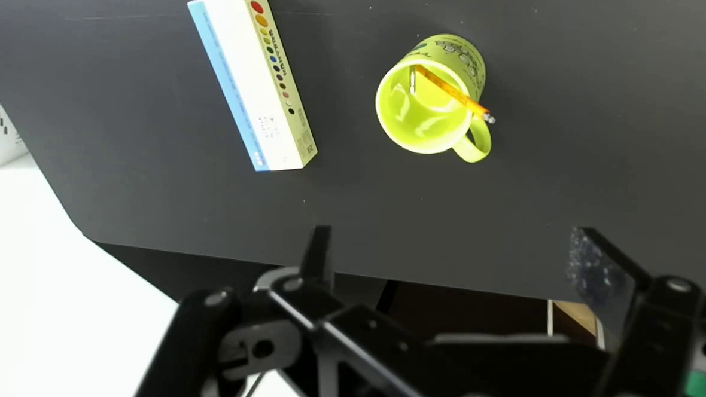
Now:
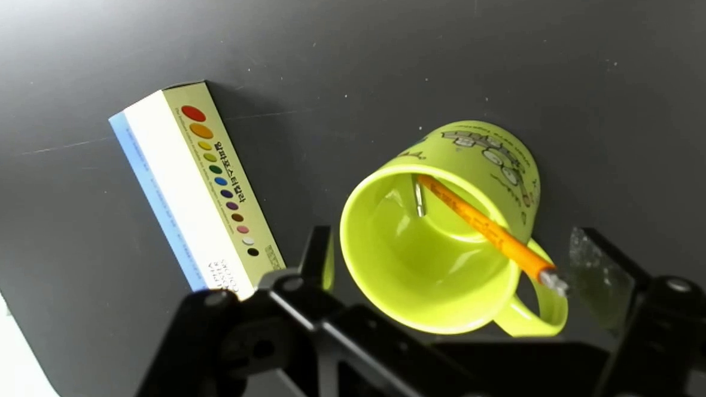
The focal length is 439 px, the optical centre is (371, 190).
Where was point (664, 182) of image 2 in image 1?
[551, 82]
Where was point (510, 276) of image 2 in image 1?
[464, 125]
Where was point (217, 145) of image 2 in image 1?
[270, 32]
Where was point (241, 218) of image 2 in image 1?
[284, 86]
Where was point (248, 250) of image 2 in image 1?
[289, 110]
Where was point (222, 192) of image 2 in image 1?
[274, 66]
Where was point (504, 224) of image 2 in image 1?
[468, 95]
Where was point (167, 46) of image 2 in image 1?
out of view
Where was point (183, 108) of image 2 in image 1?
[251, 2]
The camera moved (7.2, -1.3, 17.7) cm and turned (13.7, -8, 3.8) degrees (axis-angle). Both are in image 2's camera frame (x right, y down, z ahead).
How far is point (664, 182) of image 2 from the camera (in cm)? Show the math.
Same point in image 1: (551, 82)
Lens distortion: small
Without the rotation = (551, 82) rotated by (-13.7, 8, -3.8) degrees = (615, 171)
Shift in x = 615 - 664 = -49 px
Pixels from centre = 615 - 371 = 244 px
Depth = (focal length * move right - pixels from centre * move ahead) / shift = (439 * 7.2 - 244 * 17.7) / (-49) = (3160.8 - 4318.8) / (-49) = -1158 / (-49) = 23.6 cm
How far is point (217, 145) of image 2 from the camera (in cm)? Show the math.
Same point in image 1: (270, 32)
Lens distortion: small
Without the rotation = (270, 32) rotated by (-13.7, 8, -3.8) degrees = (331, 150)
Shift in x = 331 - 217 = 114 px
Pixels from centre = 331 - 371 = -40 px
Depth = (focal length * move right - pixels from centre * move ahead) / shift = (439 * 7.2 - (-40) * 17.7) / 114 = (3160.8 - (-708)) / 114 = 3868.8 / 114 = 33.9 cm
